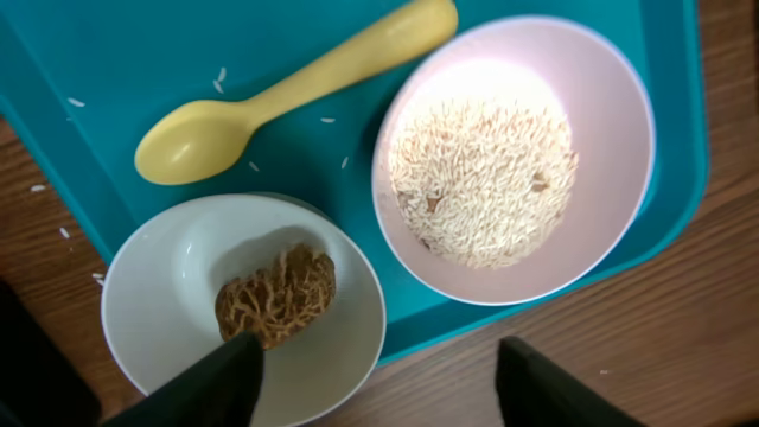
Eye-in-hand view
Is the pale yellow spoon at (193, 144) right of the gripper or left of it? left
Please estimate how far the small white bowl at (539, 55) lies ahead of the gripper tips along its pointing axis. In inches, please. 3.9 in
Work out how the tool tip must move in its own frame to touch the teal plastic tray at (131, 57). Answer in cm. left by 11.0 cm / up by 6.0 cm / forward by 11.1 cm
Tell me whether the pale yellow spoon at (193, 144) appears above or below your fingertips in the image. above
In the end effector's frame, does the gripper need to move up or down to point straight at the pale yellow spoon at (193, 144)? up
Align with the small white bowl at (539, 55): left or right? right
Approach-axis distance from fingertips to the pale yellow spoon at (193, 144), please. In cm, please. 9.2 cm
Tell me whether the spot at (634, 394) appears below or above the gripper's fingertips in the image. below
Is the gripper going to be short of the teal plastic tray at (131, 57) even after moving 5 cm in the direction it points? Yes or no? yes
